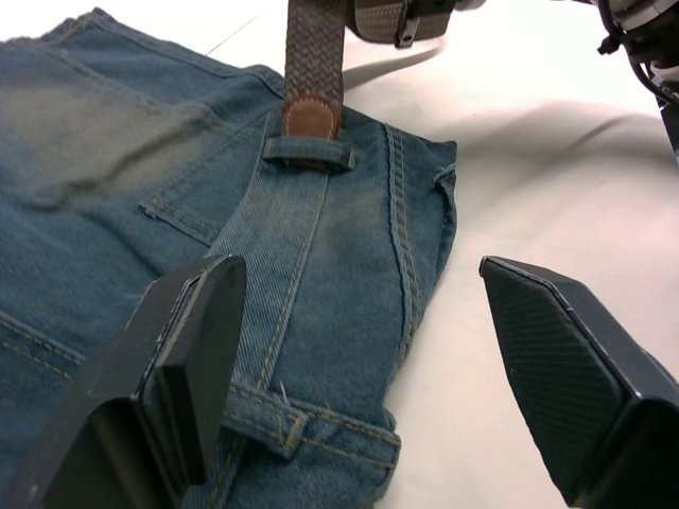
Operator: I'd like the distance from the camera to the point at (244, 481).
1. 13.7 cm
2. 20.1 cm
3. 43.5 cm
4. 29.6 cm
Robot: 1. 13.7 cm
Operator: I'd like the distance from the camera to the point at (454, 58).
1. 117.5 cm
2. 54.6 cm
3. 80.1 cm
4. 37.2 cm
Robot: 4. 37.2 cm
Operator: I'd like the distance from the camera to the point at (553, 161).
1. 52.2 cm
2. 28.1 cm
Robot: 2. 28.1 cm
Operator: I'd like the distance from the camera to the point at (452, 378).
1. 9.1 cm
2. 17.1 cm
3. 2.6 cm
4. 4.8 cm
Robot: 2. 17.1 cm
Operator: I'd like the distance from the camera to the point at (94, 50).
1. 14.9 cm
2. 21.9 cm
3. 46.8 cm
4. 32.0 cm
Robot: 4. 32.0 cm
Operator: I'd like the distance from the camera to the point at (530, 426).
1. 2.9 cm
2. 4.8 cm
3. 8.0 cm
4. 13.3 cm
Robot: 3. 8.0 cm
